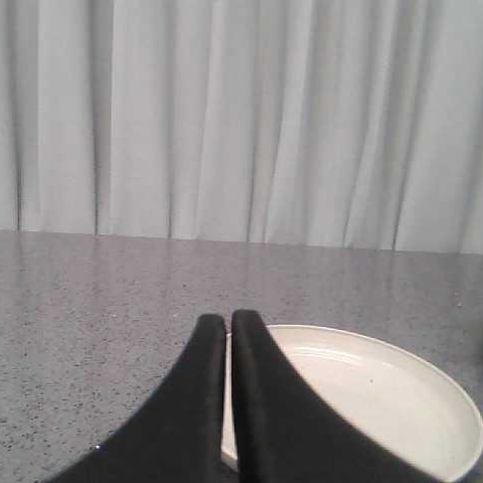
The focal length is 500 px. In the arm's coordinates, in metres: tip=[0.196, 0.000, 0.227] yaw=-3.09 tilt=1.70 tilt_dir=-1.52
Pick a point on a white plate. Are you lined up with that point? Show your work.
White plate: pixel (388, 391)
Where the gripper would land if it went straight down: below the picture
Gap right in the picture: about 0.136 m
Gap up in the picture: about 0.220 m
Picture right, in the arm's axes = (cos(yaw), sin(yaw)) = (cos(-3.09), sin(-3.09)) = (-0.999, -0.052)
Picture up, in the arm's axes = (-sin(yaw), cos(yaw)) = (0.052, -0.999)
Move = gap right * picture right + gap up * picture up = 0.136 * (-0.999, -0.052) + 0.220 * (0.052, -0.999) = (-0.124, -0.227) m
Target = tip + move = (0.196, 0.000) + (-0.124, -0.227) = (0.072, -0.227) m
Length of the move = sqrt((-0.124)^2 + (-0.227)^2) = 0.259 m
Lined up (within 0.02 m)? 0.259 >= 0.02, so no
